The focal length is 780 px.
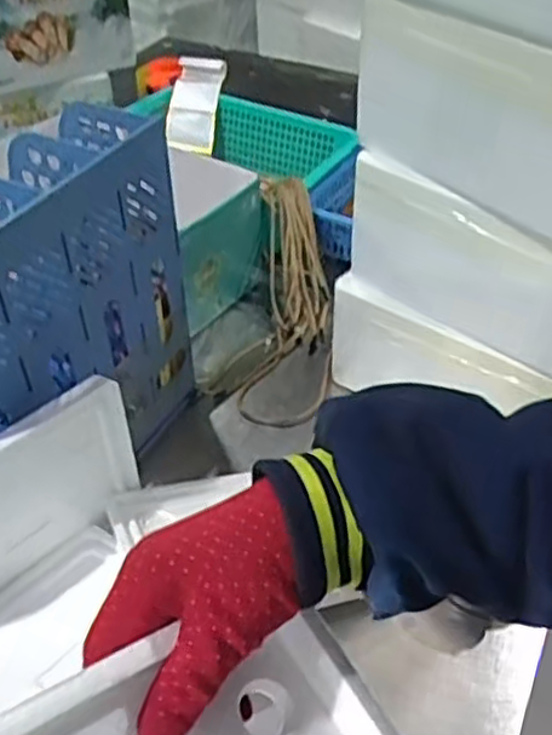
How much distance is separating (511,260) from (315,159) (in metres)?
0.58

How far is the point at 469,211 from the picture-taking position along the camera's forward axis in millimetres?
697

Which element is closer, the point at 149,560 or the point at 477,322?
the point at 149,560

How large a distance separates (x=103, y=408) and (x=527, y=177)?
0.39 metres

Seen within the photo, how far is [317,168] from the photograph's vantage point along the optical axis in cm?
121.5

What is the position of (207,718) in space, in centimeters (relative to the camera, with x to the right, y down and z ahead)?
(-3.1, 15.5, 32.9)

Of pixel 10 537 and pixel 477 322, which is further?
pixel 477 322

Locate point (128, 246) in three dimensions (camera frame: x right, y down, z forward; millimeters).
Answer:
(-126, -100, 730)

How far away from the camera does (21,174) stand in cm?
73.4

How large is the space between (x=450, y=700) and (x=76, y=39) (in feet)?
3.15

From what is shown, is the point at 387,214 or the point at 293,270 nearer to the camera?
the point at 387,214

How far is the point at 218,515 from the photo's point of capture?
0.34m

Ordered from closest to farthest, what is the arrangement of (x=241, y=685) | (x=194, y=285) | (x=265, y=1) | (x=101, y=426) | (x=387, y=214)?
(x=241, y=685)
(x=101, y=426)
(x=387, y=214)
(x=194, y=285)
(x=265, y=1)

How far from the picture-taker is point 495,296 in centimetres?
72.7

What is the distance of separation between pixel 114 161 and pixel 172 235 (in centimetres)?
11.5

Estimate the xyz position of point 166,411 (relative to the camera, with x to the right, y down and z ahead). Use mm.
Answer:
(-117, 51, 866)

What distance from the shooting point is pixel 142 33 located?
258.8cm

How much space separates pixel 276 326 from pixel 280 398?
0.390ft

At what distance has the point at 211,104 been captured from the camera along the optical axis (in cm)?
122.2

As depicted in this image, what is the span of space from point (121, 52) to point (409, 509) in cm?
101.9

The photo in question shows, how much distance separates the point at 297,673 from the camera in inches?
14.26

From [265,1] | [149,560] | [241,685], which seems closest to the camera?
[149,560]

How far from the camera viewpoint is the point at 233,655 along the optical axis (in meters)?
0.31
